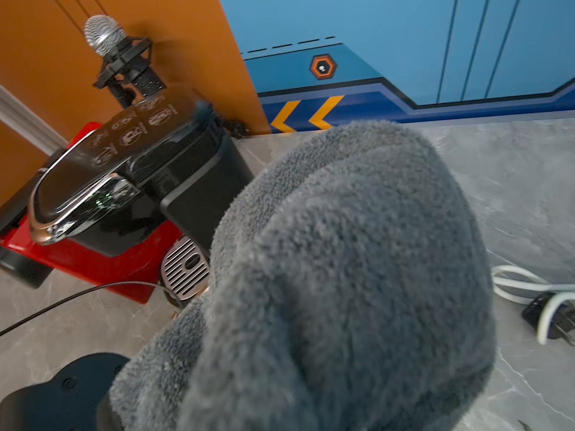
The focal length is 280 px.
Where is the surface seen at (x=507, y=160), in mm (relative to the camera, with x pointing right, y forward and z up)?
(333, 412, 79)

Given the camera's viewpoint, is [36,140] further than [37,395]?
Yes

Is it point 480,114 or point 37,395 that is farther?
point 480,114

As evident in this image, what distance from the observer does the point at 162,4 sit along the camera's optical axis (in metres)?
0.43

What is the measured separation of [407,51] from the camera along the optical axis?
419mm

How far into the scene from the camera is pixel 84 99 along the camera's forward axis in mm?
632

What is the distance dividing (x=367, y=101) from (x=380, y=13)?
0.465 feet

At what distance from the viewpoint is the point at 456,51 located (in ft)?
1.33

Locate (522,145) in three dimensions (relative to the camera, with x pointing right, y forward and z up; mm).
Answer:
(361, 417, 100)

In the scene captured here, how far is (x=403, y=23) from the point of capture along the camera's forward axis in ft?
1.27

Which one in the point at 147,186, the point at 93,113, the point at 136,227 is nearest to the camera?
the point at 147,186

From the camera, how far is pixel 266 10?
0.41m

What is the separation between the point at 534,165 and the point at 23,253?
67.4 cm

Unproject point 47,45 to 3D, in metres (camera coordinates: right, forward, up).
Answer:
(-0.454, 0.530, 0.301)

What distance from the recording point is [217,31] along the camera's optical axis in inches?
17.58

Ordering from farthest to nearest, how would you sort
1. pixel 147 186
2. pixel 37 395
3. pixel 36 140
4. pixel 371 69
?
pixel 36 140, pixel 371 69, pixel 147 186, pixel 37 395

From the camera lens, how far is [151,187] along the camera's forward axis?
27.7 centimetres

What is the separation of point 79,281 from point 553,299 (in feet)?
2.29

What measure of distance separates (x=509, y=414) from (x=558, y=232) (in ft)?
0.71

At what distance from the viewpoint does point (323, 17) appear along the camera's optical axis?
402 mm

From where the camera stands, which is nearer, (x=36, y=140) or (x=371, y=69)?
(x=371, y=69)

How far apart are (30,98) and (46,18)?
0.26 metres

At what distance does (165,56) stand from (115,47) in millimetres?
119
